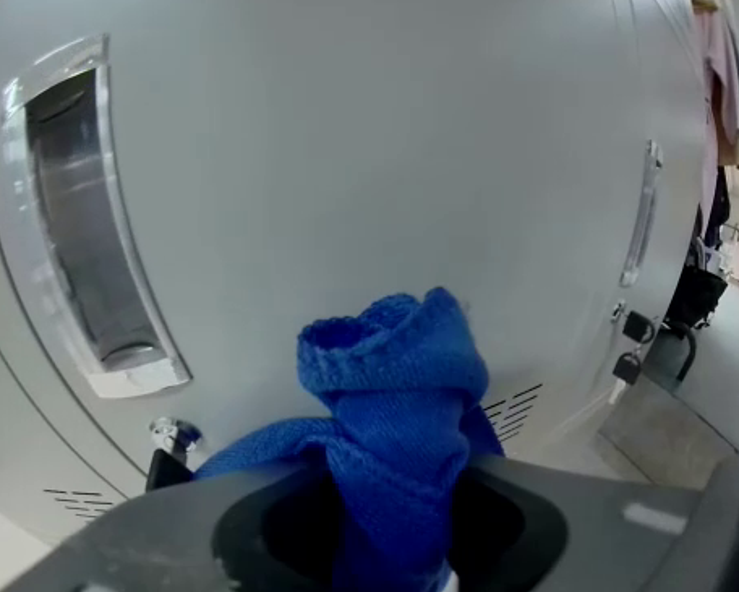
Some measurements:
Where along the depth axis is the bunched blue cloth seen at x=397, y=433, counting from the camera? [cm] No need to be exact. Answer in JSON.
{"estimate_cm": 7}
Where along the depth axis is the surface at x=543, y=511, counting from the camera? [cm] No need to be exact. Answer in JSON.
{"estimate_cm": 4}
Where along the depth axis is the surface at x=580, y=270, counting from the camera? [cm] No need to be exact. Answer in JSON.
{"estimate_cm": 11}
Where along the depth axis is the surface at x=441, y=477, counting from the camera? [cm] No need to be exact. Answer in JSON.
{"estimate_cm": 6}
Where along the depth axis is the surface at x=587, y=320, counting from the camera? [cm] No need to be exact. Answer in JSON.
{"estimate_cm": 13}
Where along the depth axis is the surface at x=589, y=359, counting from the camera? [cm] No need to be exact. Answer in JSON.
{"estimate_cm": 16}
